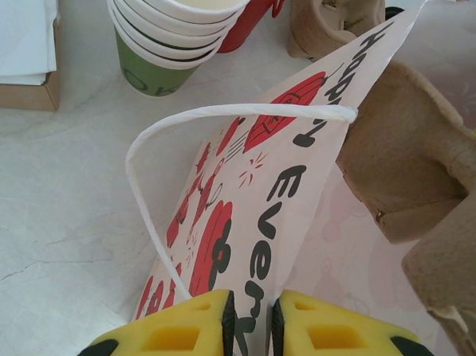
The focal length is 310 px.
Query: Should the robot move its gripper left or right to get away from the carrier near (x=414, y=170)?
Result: left
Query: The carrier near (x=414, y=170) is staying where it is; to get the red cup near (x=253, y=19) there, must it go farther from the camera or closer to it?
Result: closer
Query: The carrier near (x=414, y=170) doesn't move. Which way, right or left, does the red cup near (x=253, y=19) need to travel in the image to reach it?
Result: right
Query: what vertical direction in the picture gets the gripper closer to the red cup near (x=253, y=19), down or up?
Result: up
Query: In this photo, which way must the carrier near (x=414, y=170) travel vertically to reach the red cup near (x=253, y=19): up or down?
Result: up
